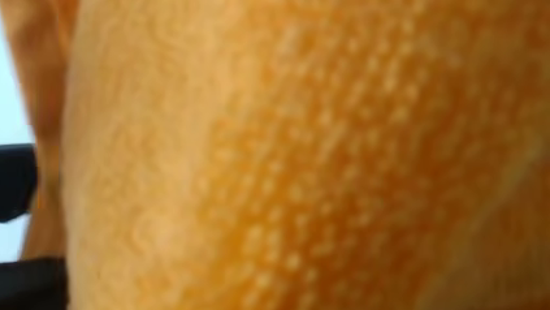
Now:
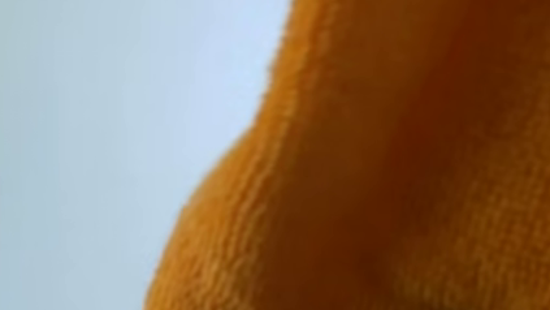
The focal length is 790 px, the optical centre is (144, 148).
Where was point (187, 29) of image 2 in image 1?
out of view
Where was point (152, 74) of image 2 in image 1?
out of view
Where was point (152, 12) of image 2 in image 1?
out of view
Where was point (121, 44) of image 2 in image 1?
out of view
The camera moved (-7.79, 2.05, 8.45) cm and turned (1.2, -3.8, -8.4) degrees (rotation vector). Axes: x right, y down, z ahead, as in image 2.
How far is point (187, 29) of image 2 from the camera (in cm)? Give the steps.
In image 1: out of view, so can't triangulate
Depth by eye ~ 29.5 cm
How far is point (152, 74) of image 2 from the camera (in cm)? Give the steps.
In image 1: out of view, so can't triangulate
Depth by eye ~ 31.5 cm
